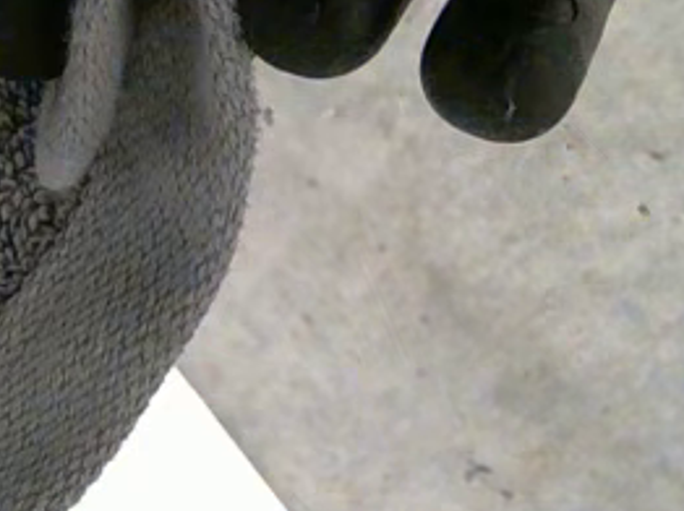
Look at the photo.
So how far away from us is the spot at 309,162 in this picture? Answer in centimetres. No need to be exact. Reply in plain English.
By my estimate, the spot at 309,162 is 58 centimeters from the camera.
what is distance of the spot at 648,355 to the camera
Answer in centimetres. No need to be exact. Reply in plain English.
In camera coordinates, the spot at 648,355 has a depth of 55 centimeters.
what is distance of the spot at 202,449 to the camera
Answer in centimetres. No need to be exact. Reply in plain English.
The camera sees the spot at 202,449 at a depth of 59 centimeters.
